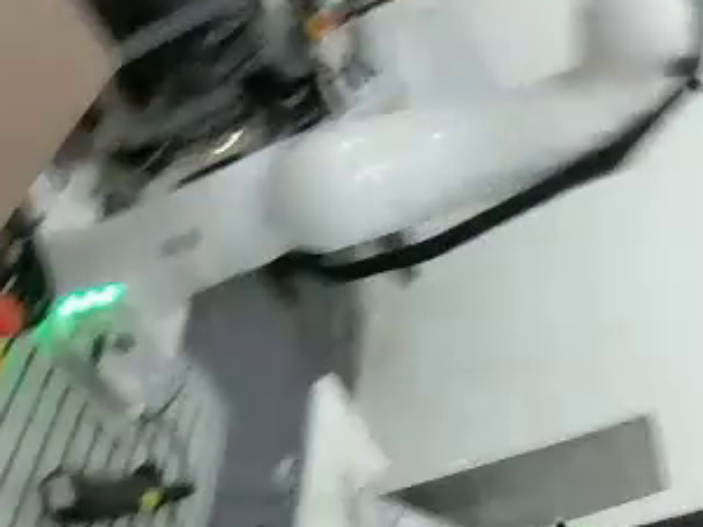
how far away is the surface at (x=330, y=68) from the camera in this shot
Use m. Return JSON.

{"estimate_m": 2.60}

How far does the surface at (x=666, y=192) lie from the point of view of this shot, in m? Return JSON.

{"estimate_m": 4.00}

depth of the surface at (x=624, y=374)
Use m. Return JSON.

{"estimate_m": 3.40}

